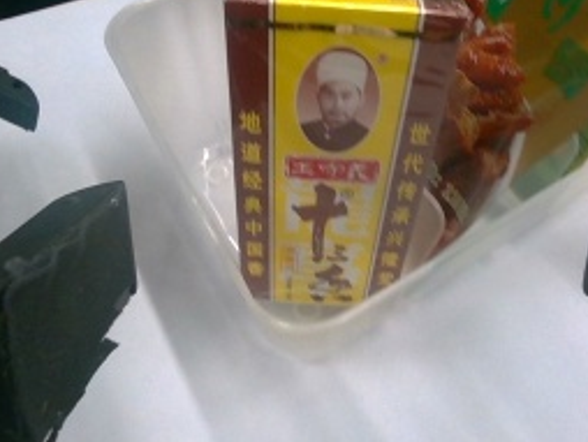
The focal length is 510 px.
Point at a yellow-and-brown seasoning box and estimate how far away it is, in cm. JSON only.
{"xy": [343, 40], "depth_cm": 12.5}
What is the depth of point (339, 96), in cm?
13.5
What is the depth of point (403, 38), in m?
0.12
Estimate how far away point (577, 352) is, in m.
0.20
